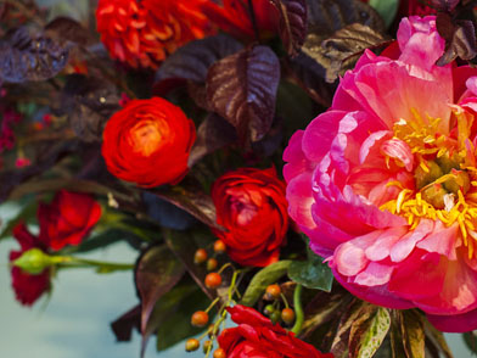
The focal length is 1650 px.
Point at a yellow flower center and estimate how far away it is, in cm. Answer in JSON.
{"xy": [441, 177], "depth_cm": 82.2}
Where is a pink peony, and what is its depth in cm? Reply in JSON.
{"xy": [435, 185], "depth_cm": 81.7}
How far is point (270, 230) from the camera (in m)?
0.880
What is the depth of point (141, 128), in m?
0.890
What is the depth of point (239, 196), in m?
0.881
